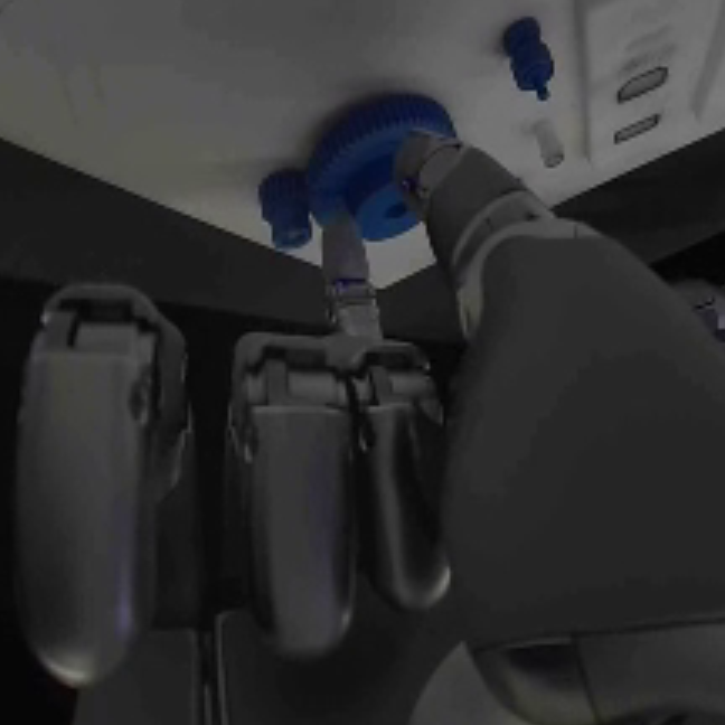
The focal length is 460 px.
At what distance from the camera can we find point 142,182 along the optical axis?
15.6 centimetres

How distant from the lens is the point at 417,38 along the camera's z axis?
4.90 inches

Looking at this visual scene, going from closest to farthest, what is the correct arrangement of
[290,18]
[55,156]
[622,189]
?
[290,18]
[55,156]
[622,189]

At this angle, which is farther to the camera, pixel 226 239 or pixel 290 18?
pixel 226 239

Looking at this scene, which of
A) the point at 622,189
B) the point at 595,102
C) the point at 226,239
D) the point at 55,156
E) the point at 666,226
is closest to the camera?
the point at 55,156

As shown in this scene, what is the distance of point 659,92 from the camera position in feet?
0.51

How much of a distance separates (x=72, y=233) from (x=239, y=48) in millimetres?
116

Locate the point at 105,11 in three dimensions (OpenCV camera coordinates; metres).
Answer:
(-0.067, -0.066, 0.090)

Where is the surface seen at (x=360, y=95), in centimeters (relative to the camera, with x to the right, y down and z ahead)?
(-0.2, -7.3, 14.4)

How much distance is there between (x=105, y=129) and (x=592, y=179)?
0.886 feet

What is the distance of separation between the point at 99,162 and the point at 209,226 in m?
0.07

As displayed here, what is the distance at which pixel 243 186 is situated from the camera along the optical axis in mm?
175

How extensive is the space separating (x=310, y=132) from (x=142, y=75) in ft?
0.21

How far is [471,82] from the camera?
14.8 cm

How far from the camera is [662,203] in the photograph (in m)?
0.34

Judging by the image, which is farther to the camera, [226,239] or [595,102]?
[226,239]

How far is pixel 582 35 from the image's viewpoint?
0.12 meters

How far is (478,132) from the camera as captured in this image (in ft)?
0.59

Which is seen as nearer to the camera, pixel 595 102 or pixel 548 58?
pixel 548 58

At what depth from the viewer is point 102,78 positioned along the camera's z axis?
4.25 inches

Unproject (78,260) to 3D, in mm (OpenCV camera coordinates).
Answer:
(-139, -35, 196)

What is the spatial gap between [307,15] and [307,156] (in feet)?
0.20

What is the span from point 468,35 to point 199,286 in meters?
0.20
